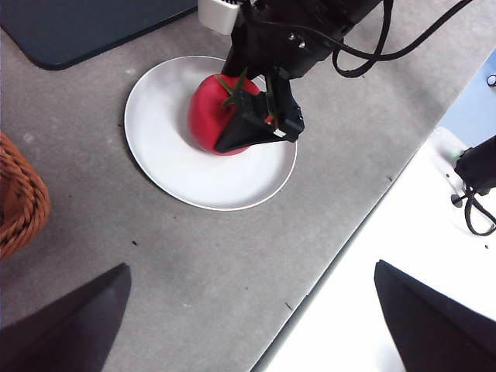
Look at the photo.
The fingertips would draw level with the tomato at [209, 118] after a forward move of 22.5 cm.
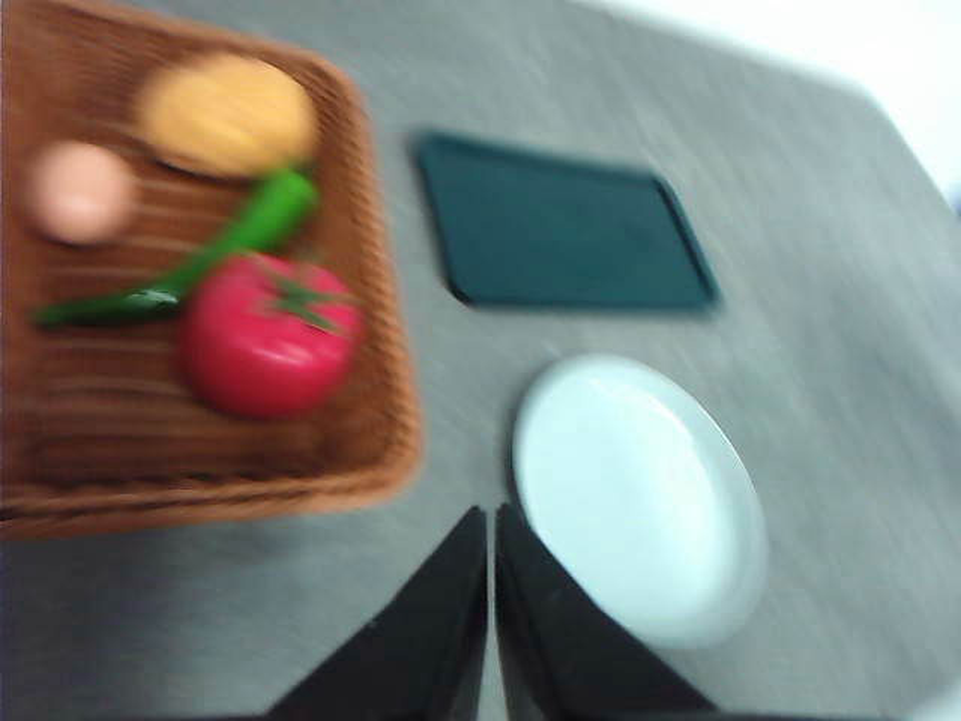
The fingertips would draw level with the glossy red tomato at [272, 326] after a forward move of 18.1 cm.
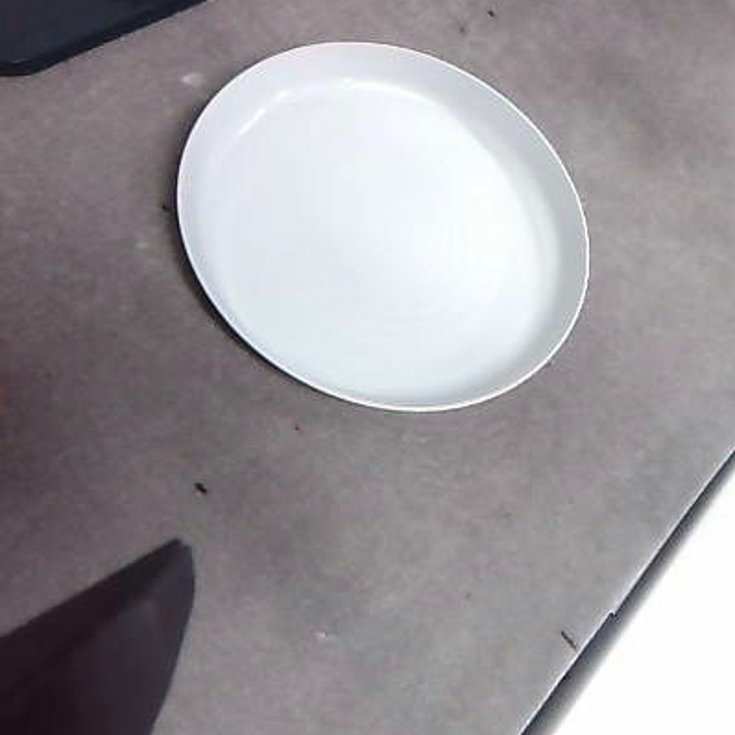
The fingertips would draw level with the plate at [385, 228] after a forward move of 27.9 cm.
